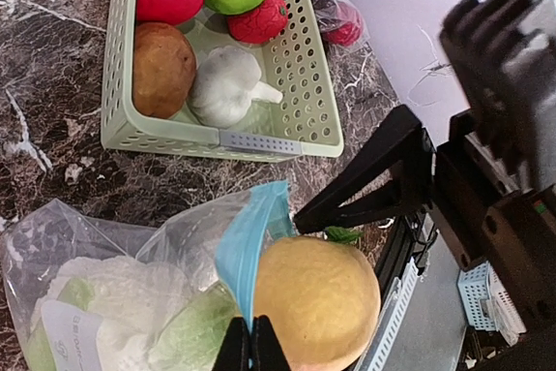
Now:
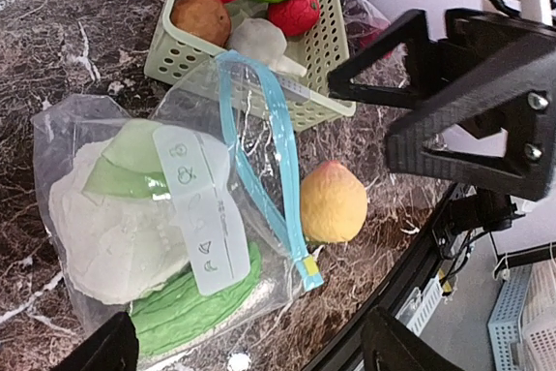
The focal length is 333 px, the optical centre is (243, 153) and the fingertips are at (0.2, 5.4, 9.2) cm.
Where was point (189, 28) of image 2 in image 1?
[150, 89]
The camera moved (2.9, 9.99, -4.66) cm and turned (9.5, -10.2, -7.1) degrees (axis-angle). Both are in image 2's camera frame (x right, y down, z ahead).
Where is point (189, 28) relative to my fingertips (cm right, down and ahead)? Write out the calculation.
Same point in image 1: (150, 89)
Lens distortion: small
With the camera's turn undone = (150, 89) rotated by (-9.5, 10.2, 7.1) degrees = (217, 139)
Disparity in y = 139 − 28 = 111 px
Pixels from centre = 139 − 153 = -14 px
Depth = (focal length × move down − pixels from centre × move ahead) / disparity = (333 × 9.99 − (-14) × (-4.66)) / 111 = (3326.67 − 65.24) / 111 = 3261.43 / 111 = 29.4 cm
Right of the camera ≈ -5.1 cm
Down from the camera ≈ -11.7 cm
Offset = (right, down, depth) − fingertips = (-5.1, -11.7, 29.4) − (0.2, 5.4, 9.2) = (-5.3, -17.1, 20.2) cm
Would closing now pinch that exact spot? no
